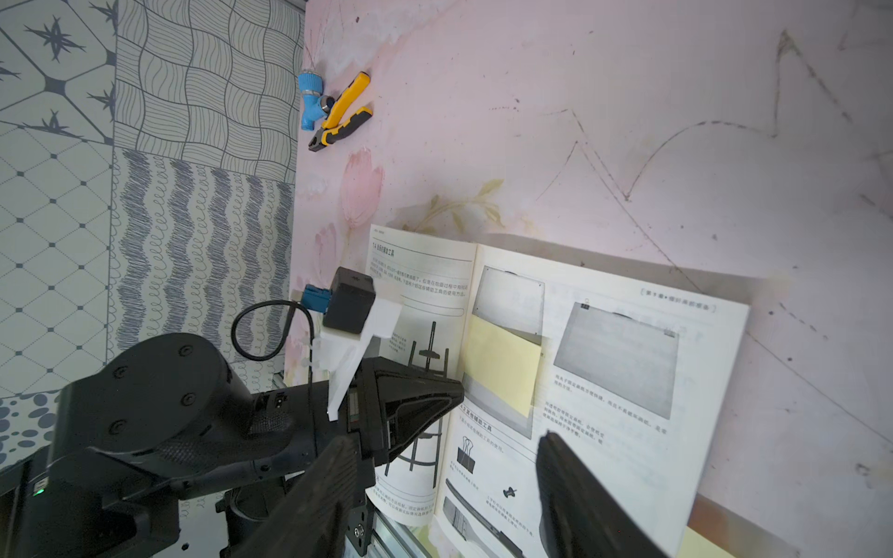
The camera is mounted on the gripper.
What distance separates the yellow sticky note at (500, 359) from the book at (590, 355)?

My estimate is 72 mm.

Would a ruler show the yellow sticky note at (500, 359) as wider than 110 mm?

no

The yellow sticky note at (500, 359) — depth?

260 mm, roughly.

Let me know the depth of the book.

Approximately 214 mm.

